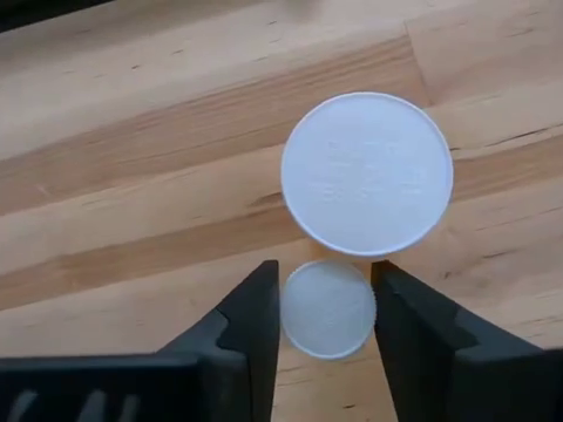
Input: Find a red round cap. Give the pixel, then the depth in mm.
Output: I don't see any red round cap in this image.
Input: What's the z-distance of the wider white cap from the camera?
Output: 101mm, roughly.
